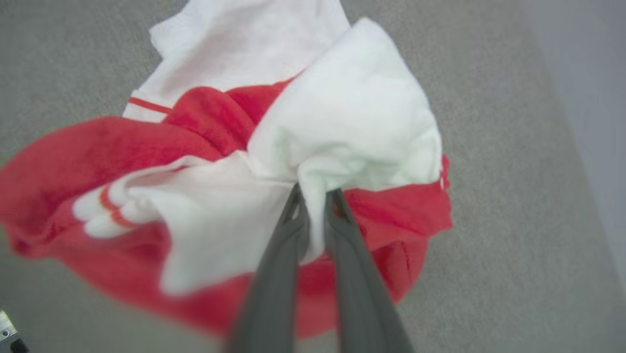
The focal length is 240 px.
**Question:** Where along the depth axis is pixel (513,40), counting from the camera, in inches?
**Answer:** Looks like 8.0 inches.

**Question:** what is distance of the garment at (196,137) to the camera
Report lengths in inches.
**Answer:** It's about 4.4 inches away.

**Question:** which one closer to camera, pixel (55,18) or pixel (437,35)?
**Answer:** Pixel (55,18) sits closer.

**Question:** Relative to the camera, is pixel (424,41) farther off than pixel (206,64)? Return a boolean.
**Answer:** True

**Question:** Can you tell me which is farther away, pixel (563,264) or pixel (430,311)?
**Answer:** Pixel (563,264) lies farther out.

